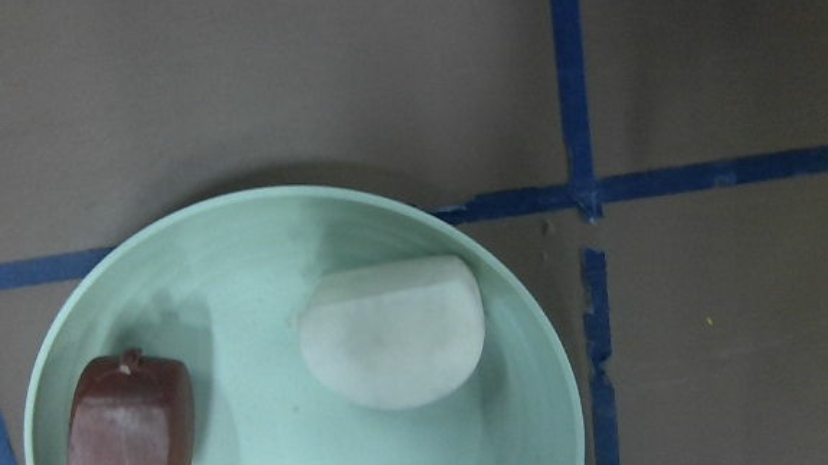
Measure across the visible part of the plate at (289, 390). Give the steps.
Actual size ≈ 19.5 cm
Edge pixels: (29, 390), (576, 390)
Size in the image = 576 - 29 = 547 px
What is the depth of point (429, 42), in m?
0.240
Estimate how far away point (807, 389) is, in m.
0.285
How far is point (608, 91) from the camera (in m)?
0.246
